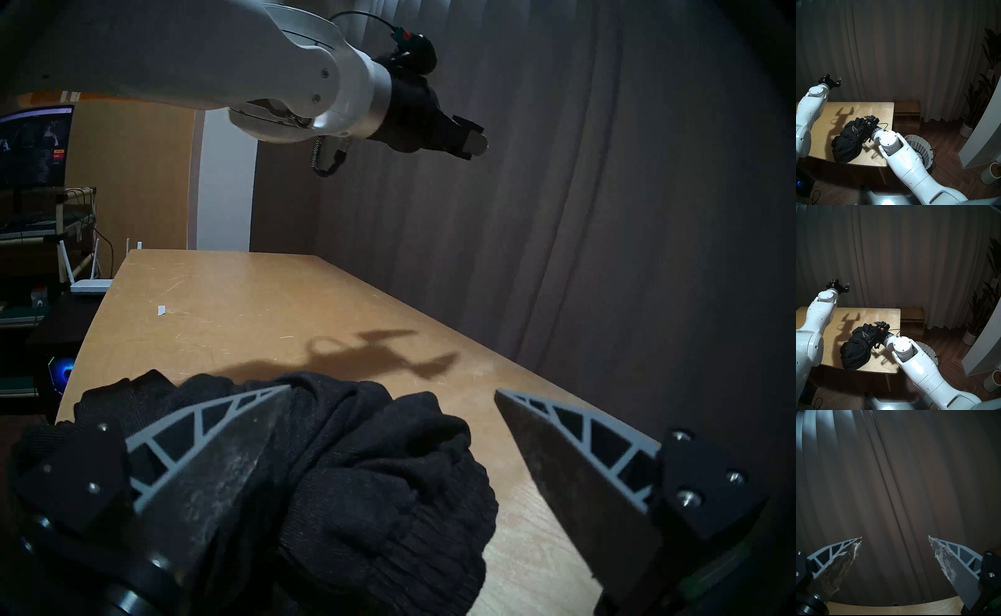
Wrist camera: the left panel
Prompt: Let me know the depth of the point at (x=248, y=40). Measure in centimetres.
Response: 14.8 cm

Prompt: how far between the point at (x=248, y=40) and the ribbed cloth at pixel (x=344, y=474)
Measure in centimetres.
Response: 24.6 cm

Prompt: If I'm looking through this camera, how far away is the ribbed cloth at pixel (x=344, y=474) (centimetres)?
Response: 14.0 cm

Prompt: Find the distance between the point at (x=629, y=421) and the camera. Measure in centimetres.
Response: 77.5 cm

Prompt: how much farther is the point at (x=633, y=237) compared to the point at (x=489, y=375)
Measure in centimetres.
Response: 29.0 cm

